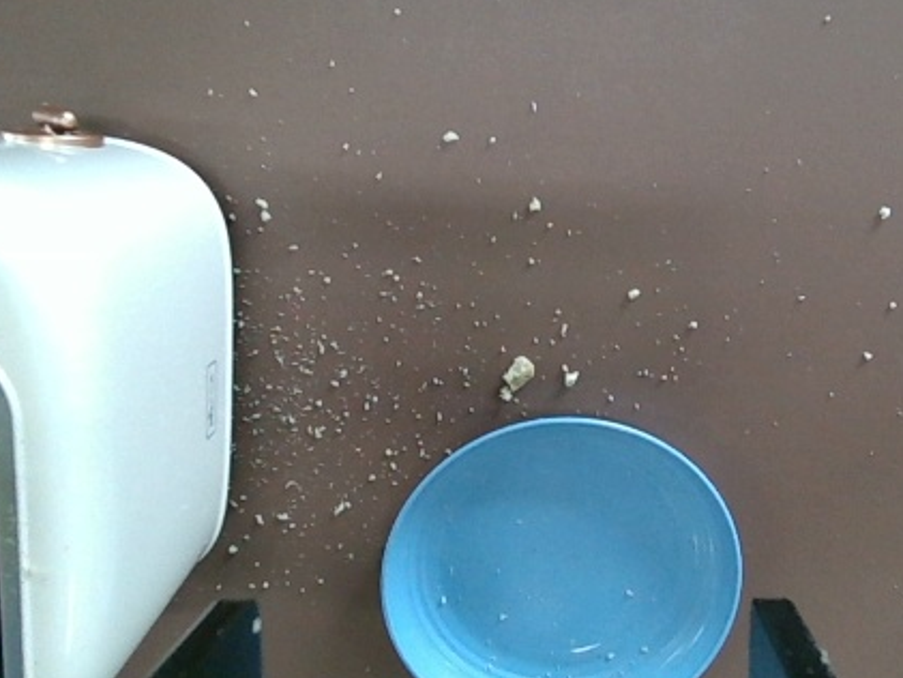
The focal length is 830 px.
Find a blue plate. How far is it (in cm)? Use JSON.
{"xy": [558, 576], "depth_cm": 47.2}
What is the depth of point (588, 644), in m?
0.484
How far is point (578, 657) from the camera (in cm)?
48.5
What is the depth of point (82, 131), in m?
0.363
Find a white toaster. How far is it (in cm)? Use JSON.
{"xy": [63, 402], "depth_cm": 27.1}
